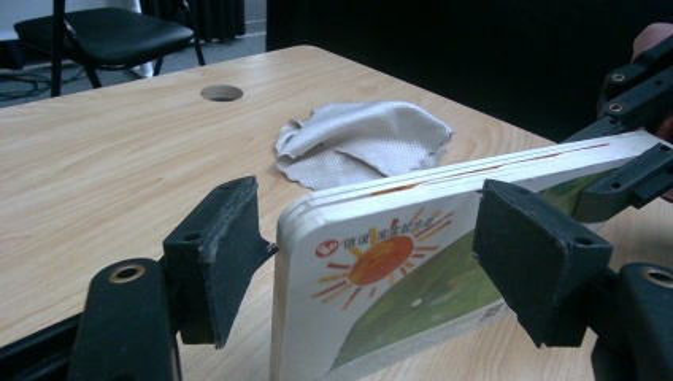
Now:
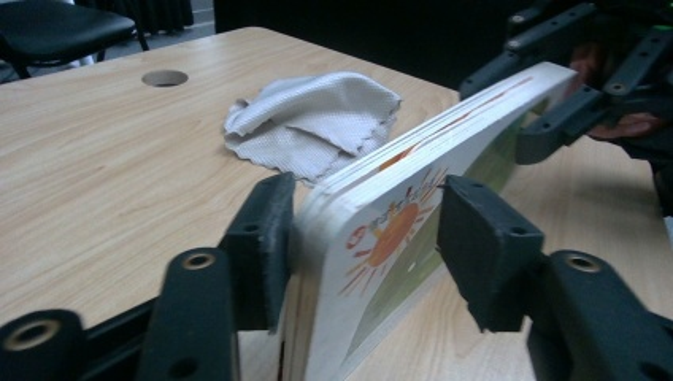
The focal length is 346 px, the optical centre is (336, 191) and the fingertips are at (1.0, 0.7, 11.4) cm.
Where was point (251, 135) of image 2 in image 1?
[301, 157]
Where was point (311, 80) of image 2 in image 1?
[364, 107]
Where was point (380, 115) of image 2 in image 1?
[429, 145]
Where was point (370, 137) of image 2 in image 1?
[418, 167]
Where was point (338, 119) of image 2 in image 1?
[388, 147]
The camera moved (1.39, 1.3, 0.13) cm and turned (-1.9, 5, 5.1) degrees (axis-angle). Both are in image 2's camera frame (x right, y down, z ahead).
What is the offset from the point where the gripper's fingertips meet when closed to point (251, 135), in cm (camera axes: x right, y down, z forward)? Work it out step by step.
Same point in image 1: (301, 157)
Lens distortion: small
Corrected for the turn = (301, 157) rotated by (1.9, -5, -5.1) degrees = (267, 150)
Shift in x = 267 - 251 = 16 px
Pixels from centre = 267 - 336 = -69 px
Depth = (focal length * move right - pixels from centre * move ahead) / shift = (346 * 1.39 - (-69) * 0.13) / 16 = (480.94 - (-8.97)) / 16 = 489.91 / 16 = 30.6 cm
Right of the camera = (x - centre x) * depth / focal length = (251 - 336) * 30.6 / 346 = -7.5 cm
Down from the camera = (y - centre y) * depth / focal length = (135 - 191) * 30.6 / 346 = -5.0 cm
Offset = (right, down, depth) - fingertips = (-7.5, -5.0, 30.6) - (1.0, 0.7, 11.4) = (-8.5, -5.7, 19.2) cm
Between the fingers? no
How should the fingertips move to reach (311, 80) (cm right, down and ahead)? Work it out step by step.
Same point in image 1: (364, 107)
Lens distortion: small
Corrected for the turn = (364, 107) rotated by (1.9, -5, -5.1) degrees = (326, 94)
Shift in x = 326 - 311 = 15 px
Pixels from centre = 326 - 336 = -10 px
Depth = (focal length * move right - pixels from centre * move ahead) / shift = (346 * 1.39 - (-10) * 0.13) / 15 = (480.94 - (-1.3)) / 15 = 482.24 / 15 = 32.1 cm
Right of the camera = (x - centre x) * depth / focal length = (311 - 336) * 32.1 / 346 = -2.3 cm
Down from the camera = (y - centre y) * depth / focal length = (80 - 191) * 32.1 / 346 = -10.3 cm
Offset = (right, down, depth) - fingertips = (-2.3, -10.3, 32.1) - (1.0, 0.7, 11.4) = (-3.3, -11.0, 20.7) cm
Between the fingers? no
